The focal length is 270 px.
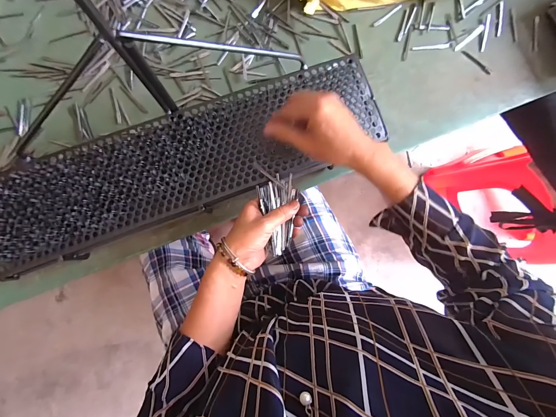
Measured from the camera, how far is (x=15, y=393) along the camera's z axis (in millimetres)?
1021

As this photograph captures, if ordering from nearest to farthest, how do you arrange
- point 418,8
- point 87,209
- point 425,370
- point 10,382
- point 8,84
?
point 425,370 < point 87,209 < point 8,84 < point 418,8 < point 10,382

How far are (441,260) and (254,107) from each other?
1.060 ft

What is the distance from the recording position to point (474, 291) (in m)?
0.30

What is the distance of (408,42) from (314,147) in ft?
1.17

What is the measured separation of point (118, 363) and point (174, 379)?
40.36 inches

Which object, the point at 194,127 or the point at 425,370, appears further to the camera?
the point at 194,127

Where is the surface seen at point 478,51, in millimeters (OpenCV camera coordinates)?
(376, -294, 514)

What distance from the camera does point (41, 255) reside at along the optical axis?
0.38 metres

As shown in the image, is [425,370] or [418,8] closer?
[425,370]

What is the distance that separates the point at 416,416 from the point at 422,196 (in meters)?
0.21

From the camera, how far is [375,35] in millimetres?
506

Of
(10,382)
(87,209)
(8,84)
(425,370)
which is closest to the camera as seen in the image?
(425,370)

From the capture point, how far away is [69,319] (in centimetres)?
103.7

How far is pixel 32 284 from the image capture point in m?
0.47

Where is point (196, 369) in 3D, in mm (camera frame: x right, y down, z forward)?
(-94, 185, 316)

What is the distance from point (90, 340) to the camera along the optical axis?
1056mm

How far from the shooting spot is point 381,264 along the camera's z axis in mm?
1082

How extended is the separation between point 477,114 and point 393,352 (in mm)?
479

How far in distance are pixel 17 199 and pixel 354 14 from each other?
0.62 m

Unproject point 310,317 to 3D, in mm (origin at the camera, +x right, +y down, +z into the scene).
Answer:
(39, 131, 331)

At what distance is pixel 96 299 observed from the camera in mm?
1081
